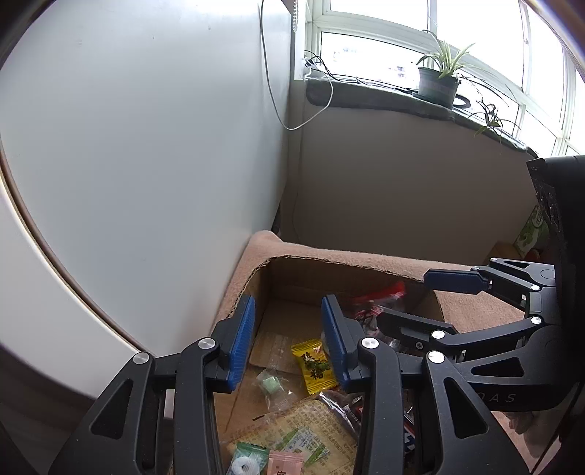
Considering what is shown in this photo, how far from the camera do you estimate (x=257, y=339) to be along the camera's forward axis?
0.648 feet

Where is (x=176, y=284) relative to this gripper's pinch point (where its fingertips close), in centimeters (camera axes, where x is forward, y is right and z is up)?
(2.4, -8.4, 0.3)

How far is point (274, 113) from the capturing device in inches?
15.12

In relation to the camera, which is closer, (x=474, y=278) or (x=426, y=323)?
(x=426, y=323)

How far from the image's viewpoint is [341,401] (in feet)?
0.428

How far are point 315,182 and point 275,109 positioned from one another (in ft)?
1.075

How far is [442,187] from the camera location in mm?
593

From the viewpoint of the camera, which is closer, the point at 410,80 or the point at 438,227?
the point at 438,227

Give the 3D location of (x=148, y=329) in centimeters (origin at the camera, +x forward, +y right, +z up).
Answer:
(11.8, -9.0, -5.6)

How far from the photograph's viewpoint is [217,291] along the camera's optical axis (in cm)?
23.7

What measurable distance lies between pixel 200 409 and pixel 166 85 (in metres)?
0.161

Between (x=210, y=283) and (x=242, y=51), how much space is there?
0.265 metres

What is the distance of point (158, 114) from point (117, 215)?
0.064m

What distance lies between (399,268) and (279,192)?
38.4cm

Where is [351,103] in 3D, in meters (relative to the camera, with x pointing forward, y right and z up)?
(0.500, 0.168, 0.373)

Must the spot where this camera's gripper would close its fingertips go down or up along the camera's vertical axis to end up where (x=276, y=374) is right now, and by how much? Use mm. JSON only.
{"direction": "down", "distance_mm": 81}

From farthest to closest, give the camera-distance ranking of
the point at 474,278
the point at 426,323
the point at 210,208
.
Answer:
the point at 210,208, the point at 474,278, the point at 426,323

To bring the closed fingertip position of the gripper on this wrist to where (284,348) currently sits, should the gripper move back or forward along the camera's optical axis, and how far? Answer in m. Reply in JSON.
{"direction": "forward", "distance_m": 0.062}

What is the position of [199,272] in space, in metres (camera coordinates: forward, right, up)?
(0.191, -0.080, -0.026)

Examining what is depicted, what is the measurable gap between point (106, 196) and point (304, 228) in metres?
0.751

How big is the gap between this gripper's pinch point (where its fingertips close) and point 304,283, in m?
0.088

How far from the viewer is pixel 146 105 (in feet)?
0.289

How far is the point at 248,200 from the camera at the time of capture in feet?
1.045

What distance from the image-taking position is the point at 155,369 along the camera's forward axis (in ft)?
0.211

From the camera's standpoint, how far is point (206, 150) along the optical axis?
172mm

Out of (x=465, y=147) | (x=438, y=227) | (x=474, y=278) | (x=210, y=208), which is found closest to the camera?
(x=474, y=278)

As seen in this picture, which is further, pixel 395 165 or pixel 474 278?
pixel 395 165
